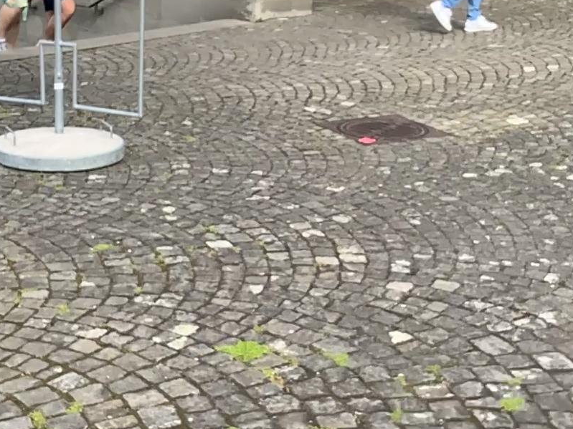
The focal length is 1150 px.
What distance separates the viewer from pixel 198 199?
16.1 feet

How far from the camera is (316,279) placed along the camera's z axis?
4.03 metres

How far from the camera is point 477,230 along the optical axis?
180 inches

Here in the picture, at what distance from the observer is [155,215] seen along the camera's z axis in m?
4.68

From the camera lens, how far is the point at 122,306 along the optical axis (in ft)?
12.2
